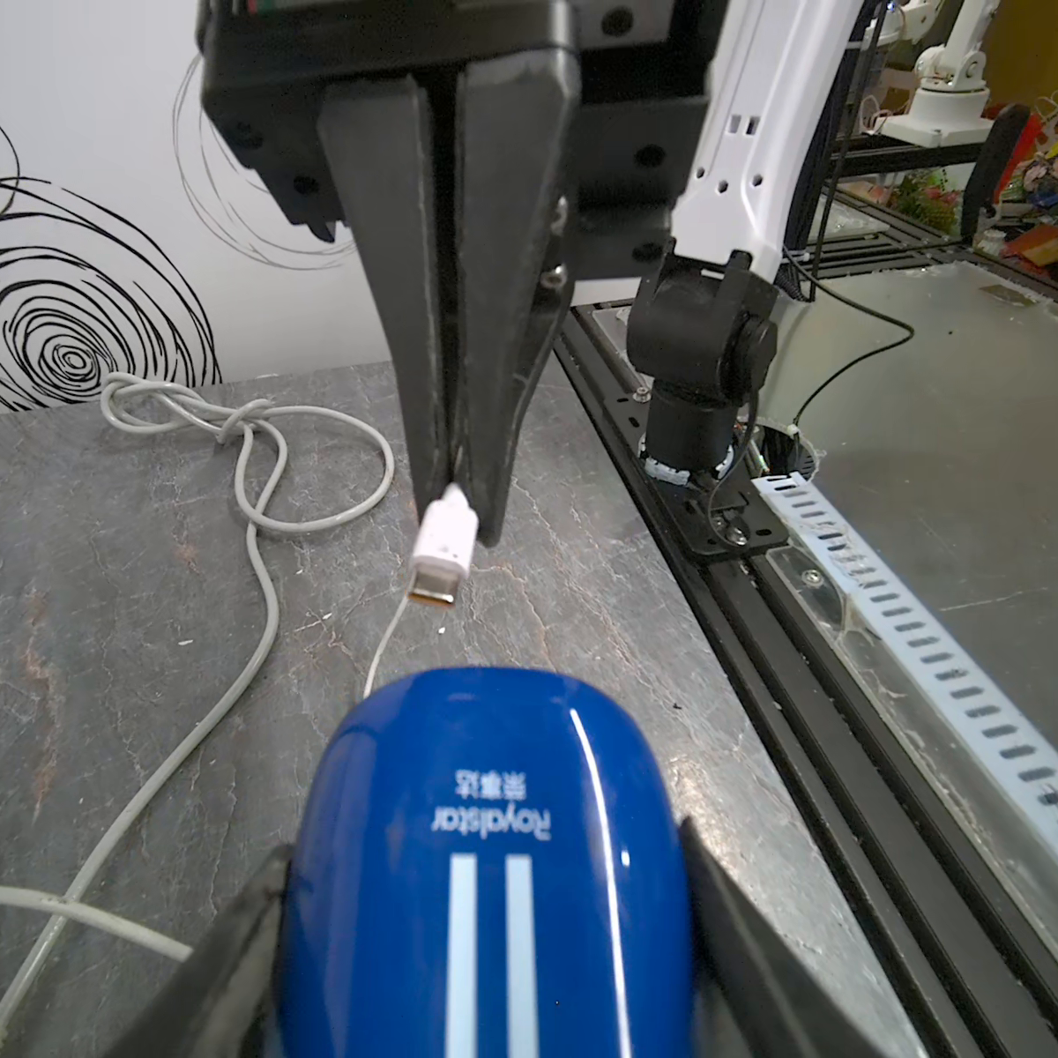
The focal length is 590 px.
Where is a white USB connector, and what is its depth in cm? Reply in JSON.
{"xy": [444, 540], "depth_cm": 11.0}
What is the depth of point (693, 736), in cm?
31.2
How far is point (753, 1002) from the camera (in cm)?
6.4
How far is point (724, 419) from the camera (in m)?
0.413
